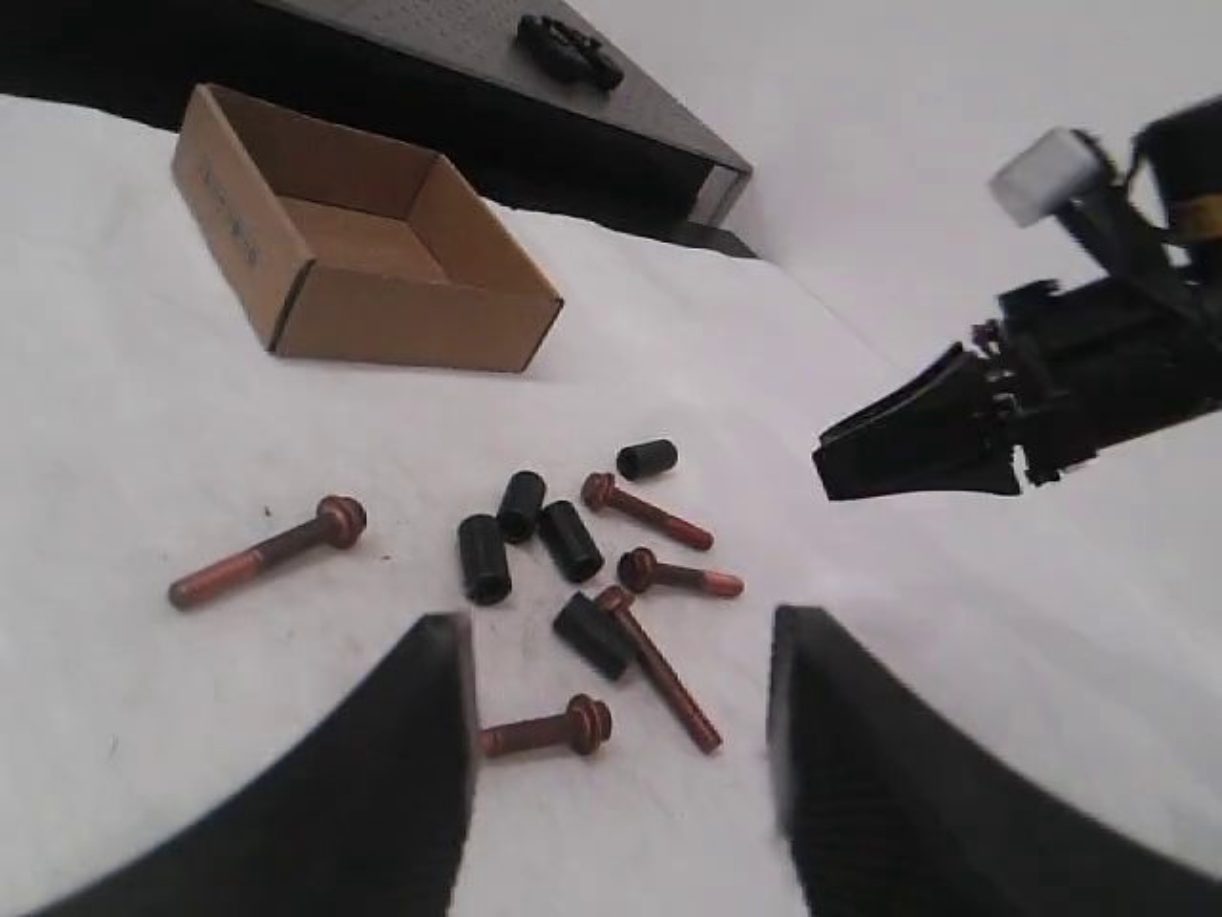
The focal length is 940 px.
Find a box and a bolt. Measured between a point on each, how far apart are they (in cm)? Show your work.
Box: at (411, 316), depth ≈ 43.8 cm
Bolt: at (256, 556), depth ≈ 30.5 cm
Difference in the image plane ≈ 9.4 cm
Depth difference = 43.8 − 30.5 = 13.3 cm
Straight-line distance = √(difference in the image plane² + depth difference²) = √(9.4² + 13.3²) = 16.3 cm
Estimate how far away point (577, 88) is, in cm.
82.5
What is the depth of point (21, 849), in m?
0.216
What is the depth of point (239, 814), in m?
0.075
